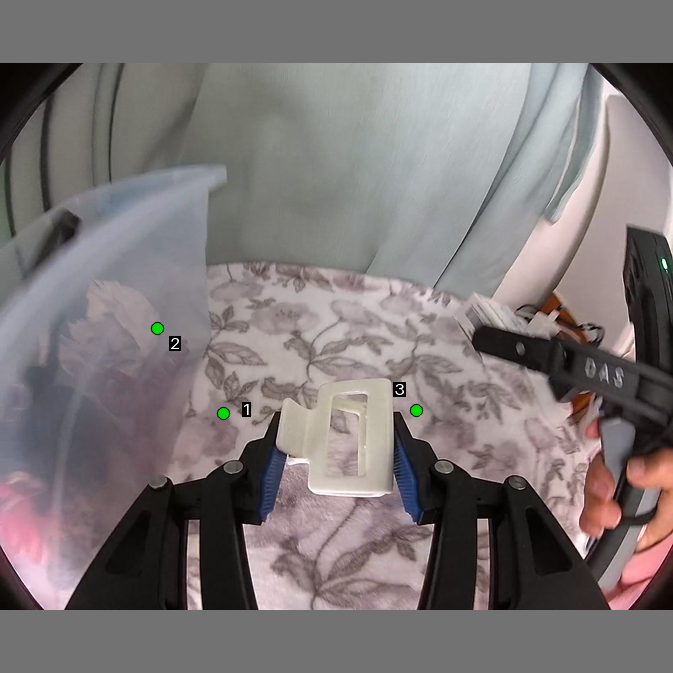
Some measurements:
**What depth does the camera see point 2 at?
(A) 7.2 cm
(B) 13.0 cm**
(B) 13.0 cm

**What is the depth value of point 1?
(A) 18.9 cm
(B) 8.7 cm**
(A) 18.9 cm

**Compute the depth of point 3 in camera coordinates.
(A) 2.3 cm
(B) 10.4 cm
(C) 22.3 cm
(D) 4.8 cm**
(C) 22.3 cm

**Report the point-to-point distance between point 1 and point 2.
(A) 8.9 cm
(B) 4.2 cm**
(A) 8.9 cm

